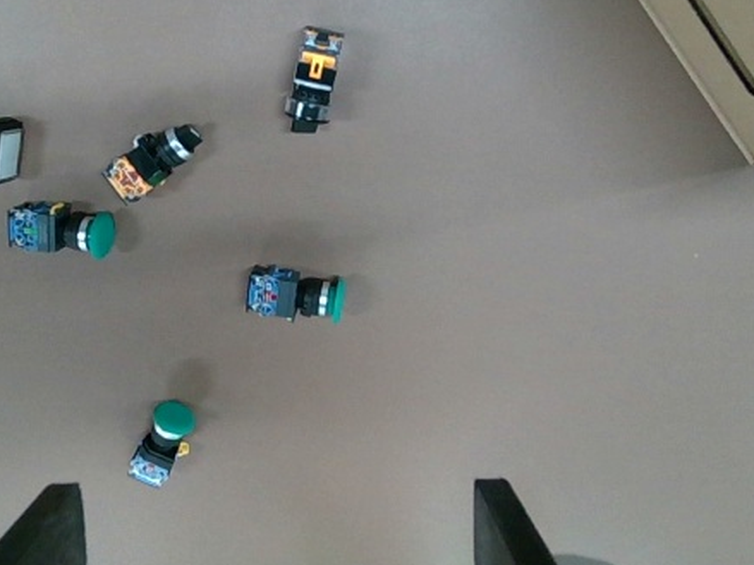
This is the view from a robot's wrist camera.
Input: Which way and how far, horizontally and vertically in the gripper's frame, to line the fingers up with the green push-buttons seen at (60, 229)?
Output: 19.7 centimeters left, 3.3 centimeters up
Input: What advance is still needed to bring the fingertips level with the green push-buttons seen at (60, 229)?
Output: Approx. 37.9 centimeters
